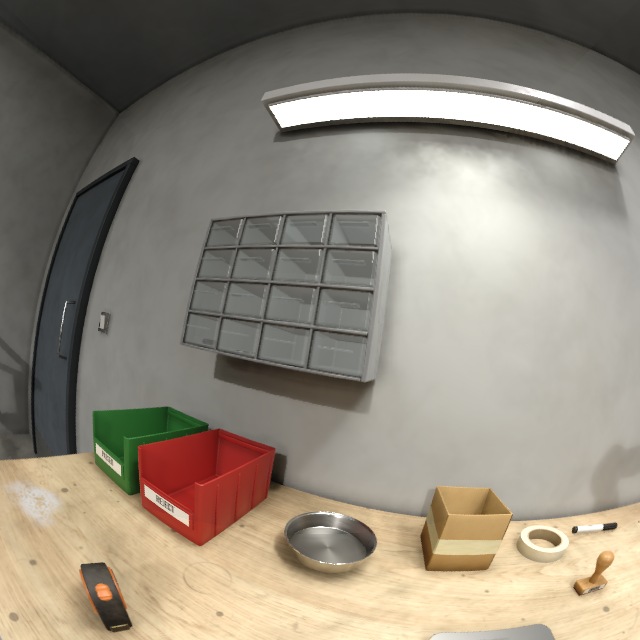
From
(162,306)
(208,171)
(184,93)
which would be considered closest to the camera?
(162,306)

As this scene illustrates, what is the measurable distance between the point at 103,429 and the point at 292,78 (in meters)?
1.41

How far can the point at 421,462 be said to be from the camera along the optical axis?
498mm

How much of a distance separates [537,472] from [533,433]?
100mm

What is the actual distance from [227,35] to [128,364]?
2.15 metres

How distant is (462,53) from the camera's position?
2.113 ft

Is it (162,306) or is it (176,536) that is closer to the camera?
(176,536)

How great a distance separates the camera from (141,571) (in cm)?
18.7

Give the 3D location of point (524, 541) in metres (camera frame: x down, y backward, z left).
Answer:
(0.411, -0.281, -0.379)

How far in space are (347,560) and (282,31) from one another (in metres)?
2.42

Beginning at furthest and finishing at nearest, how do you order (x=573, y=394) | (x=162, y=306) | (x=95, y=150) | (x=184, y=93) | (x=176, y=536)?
1. (x=95, y=150)
2. (x=184, y=93)
3. (x=162, y=306)
4. (x=573, y=394)
5. (x=176, y=536)

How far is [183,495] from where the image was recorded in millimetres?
411

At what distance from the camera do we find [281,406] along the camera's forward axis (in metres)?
0.61

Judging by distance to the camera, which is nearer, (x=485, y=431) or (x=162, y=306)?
(x=485, y=431)

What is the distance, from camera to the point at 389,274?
0.59m

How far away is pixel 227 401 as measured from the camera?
0.66 meters

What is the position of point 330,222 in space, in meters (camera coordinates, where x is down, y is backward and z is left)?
(-0.180, -0.481, -0.019)

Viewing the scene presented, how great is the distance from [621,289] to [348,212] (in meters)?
0.74

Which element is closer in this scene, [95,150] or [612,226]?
[612,226]

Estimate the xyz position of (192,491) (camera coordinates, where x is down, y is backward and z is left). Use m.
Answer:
(0.349, -0.437, 0.260)

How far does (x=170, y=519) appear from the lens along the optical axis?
0.30m

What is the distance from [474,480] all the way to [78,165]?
3.25m

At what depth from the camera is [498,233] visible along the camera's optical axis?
52.8cm
